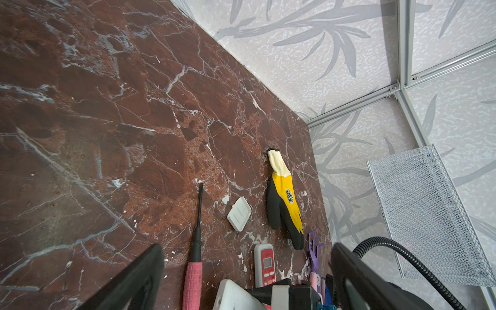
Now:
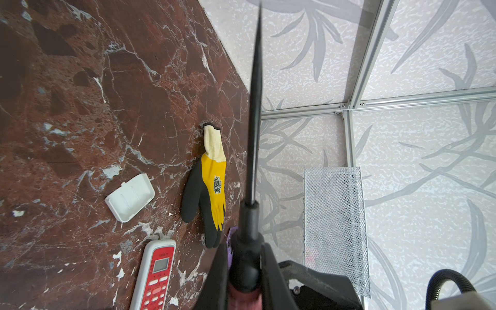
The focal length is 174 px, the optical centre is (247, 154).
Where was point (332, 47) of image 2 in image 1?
[360, 44]
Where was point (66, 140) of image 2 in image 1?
[203, 185]
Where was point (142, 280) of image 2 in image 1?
[259, 273]
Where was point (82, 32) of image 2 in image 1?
[196, 122]
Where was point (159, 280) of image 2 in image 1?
[269, 274]
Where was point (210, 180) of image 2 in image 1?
[283, 193]
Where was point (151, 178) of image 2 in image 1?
[246, 199]
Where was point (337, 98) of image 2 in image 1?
[383, 83]
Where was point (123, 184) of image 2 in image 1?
[233, 206]
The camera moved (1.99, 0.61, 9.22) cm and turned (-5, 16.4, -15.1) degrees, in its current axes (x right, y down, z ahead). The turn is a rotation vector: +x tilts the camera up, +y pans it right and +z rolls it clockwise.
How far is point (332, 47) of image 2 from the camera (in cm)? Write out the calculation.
Match in image 1: (360, 44)
Lens distortion: small, but non-square pixels can throw off triangulation
Depth by eye: about 50.4 cm
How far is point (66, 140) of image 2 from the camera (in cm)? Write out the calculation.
Match in image 1: (203, 185)
Lens distortion: small
With the camera's turn undone = (203, 185) rotated by (5, -16.4, 15.1) degrees = (140, 152)
Shift in x = 140 - 66 = 74 px
Pixels from centre = 140 - 247 = -107 px
Depth = (focal length * move right - pixels from centre * move ahead) / shift = (174 * 1.99 - (-107) * 9.22) / 74 = (346.26 - (-986.54)) / 74 = 1332.8 / 74 = 18.0 cm
